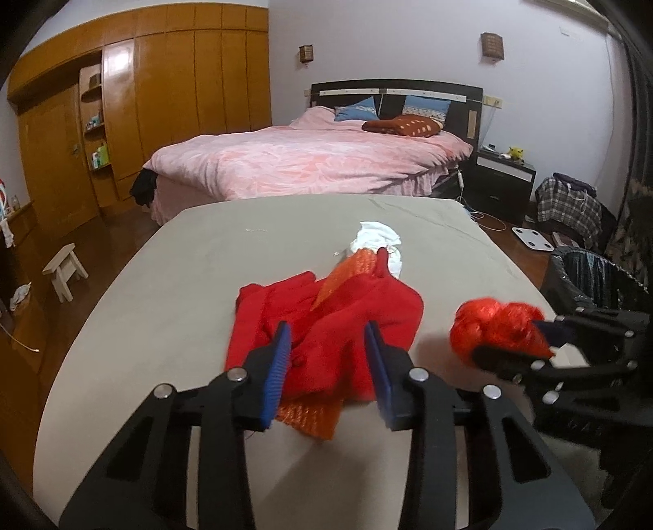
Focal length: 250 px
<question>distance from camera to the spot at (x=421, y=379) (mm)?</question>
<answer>67</answer>
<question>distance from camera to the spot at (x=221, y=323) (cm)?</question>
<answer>21.2</answer>
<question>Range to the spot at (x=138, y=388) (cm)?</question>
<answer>14.5</answer>
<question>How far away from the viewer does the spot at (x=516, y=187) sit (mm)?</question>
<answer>1400</answer>
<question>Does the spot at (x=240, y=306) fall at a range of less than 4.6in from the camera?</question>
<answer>No</answer>
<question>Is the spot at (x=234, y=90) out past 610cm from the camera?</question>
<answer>No</answer>
